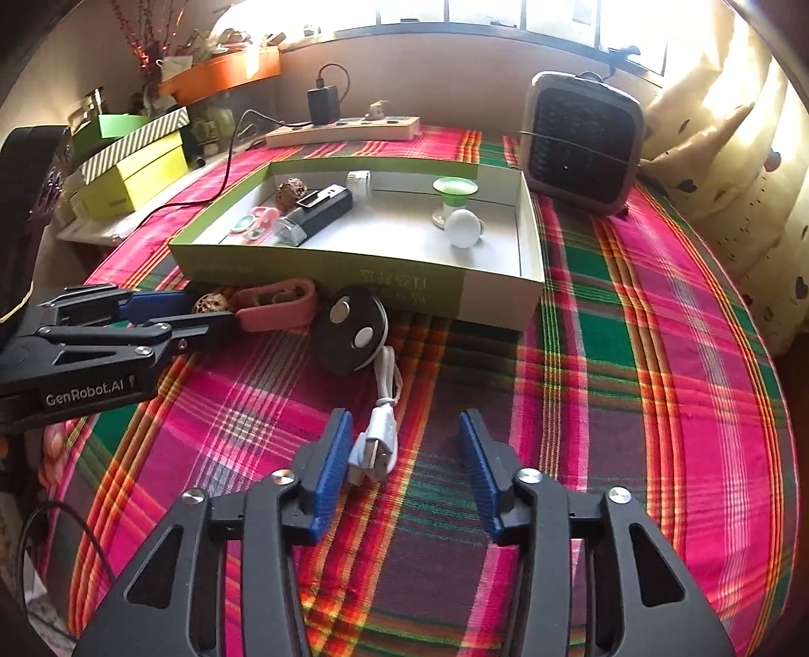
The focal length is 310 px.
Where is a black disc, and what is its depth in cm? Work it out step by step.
Position in the image: (349, 329)
Edge pixels: (321, 364), (378, 299)
Span in pixels = √((378 − 321)² + (364 − 299)²) = 86 px
Real span ≈ 3.8 cm
Distance = focal length × real span / span in pixels = 310 × 3.8 / 86 = 13.7 cm
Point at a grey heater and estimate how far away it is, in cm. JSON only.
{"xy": [582, 129], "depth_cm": 19.2}
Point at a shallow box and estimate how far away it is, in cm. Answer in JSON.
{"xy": [422, 283], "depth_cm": 14.6}
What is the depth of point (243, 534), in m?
0.052
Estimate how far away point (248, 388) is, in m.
0.140
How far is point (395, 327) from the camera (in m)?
0.161
